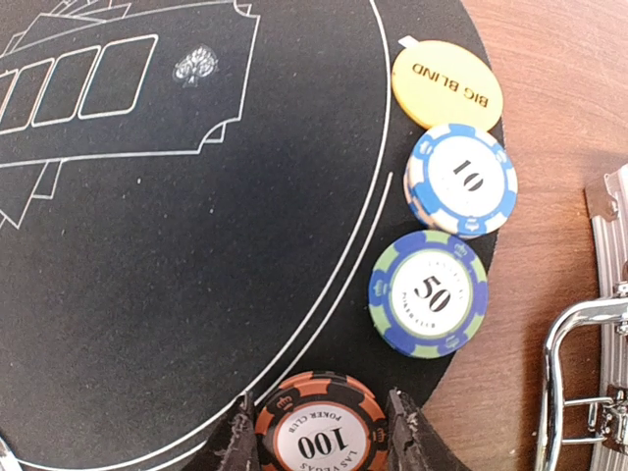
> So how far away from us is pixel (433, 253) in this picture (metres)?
about 0.099 m
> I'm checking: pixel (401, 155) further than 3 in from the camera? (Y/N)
Y
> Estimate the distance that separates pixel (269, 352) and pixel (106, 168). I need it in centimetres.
about 9.7 cm
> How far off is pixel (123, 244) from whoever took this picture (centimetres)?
about 10.9 cm
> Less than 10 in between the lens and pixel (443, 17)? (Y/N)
Y
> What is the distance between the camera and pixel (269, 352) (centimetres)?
about 10.3 cm
